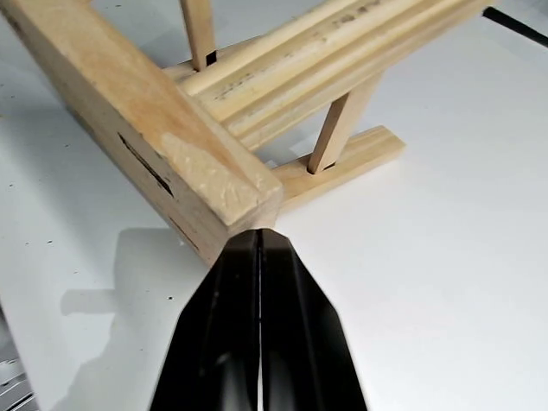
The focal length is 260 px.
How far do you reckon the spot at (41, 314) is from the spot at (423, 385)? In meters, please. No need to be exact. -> 0.25 meters
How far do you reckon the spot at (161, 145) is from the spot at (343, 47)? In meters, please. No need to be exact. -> 0.09 meters
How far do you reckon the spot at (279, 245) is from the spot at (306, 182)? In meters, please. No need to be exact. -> 0.14 meters
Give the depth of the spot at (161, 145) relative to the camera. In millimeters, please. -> 95 millimeters
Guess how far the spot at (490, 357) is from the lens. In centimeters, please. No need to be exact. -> 17 centimeters
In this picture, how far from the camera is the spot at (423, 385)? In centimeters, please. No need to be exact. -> 16 centimeters
